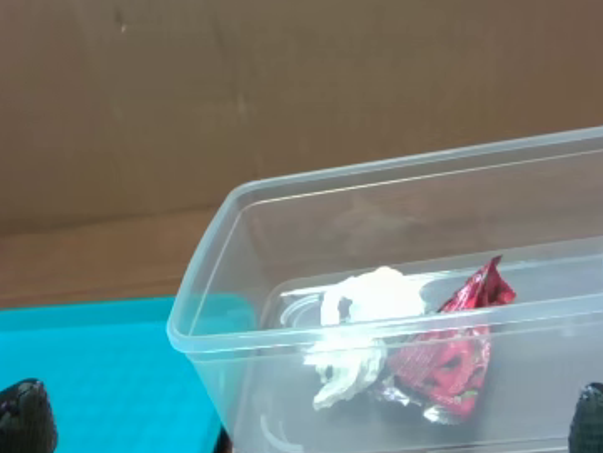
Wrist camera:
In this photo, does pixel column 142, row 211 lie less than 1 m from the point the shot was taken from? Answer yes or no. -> Yes.
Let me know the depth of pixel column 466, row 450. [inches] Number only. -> 11.2
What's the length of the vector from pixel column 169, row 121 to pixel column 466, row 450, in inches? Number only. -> 18.4
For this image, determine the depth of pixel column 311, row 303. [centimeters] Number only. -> 42.6
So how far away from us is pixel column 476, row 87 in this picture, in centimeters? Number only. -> 55.6
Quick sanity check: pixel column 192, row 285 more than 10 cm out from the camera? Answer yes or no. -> Yes.
